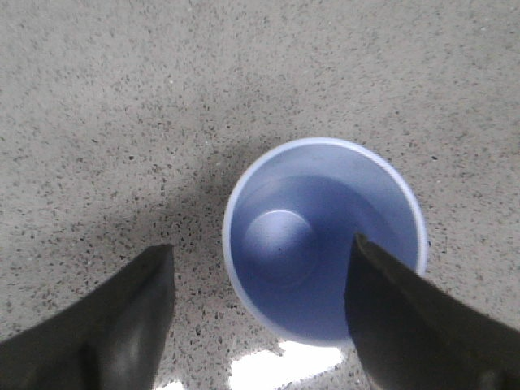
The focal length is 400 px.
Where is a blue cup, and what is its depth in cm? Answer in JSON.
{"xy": [314, 191], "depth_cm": 22.1}
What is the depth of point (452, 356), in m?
0.07
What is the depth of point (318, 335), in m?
0.15
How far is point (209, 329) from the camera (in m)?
0.24
